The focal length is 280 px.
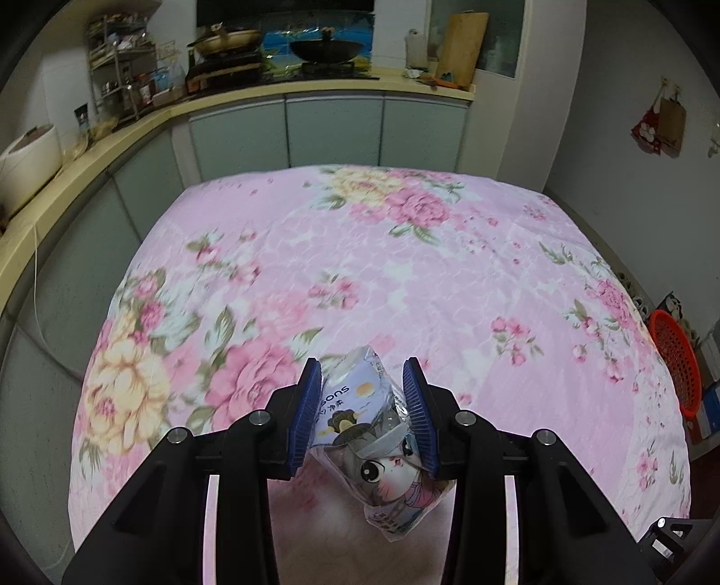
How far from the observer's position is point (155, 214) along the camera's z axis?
0.671m

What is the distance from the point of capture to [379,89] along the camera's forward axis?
32.06 inches

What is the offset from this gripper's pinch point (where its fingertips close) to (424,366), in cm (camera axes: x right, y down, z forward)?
(4.8, 1.6, 6.8)

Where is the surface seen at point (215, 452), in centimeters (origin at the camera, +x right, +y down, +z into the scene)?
(-4.1, 4.4, 6.2)

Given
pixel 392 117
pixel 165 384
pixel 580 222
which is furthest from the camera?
pixel 580 222

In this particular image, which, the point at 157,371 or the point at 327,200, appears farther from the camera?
the point at 327,200

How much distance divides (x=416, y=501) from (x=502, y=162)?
1110 mm

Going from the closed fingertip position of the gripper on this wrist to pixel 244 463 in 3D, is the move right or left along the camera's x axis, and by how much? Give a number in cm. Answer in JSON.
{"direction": "left", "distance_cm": 2.8}

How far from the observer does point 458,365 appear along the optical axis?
7.84 inches

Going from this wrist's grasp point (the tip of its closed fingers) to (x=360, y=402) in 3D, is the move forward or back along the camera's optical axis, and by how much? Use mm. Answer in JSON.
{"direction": "back", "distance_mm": 37}

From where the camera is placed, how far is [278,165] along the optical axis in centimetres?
96.7

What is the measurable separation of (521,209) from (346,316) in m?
0.334

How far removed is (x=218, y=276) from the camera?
0.239m

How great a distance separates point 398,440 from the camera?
0.281 feet

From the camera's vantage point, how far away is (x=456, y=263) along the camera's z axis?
271 mm

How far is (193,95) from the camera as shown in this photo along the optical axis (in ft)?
2.667

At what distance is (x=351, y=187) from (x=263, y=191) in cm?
11.5

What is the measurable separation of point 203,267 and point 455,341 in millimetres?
244

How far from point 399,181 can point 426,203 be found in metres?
0.060

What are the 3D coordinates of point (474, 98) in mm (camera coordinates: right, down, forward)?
(480, -830, 857)

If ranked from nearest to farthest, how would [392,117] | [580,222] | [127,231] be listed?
[127,231] → [392,117] → [580,222]

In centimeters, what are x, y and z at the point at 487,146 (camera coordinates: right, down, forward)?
(51.1, -60.7, 90.5)

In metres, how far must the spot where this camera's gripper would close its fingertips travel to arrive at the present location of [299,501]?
0.095

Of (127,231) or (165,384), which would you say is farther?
(127,231)

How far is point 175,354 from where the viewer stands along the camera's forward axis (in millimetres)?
187

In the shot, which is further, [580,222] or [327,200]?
[580,222]

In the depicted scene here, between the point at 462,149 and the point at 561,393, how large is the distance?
1.194 m
